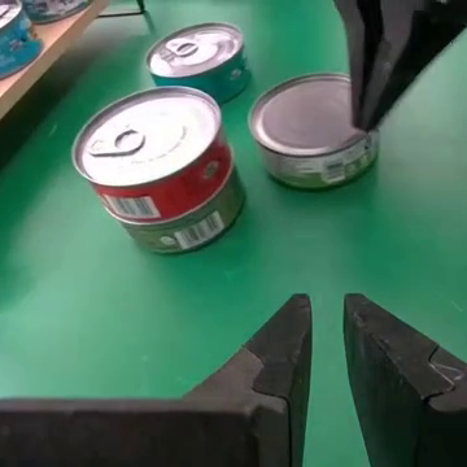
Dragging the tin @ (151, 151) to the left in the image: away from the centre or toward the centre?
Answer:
away from the centre
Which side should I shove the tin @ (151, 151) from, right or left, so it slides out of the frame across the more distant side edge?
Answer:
left
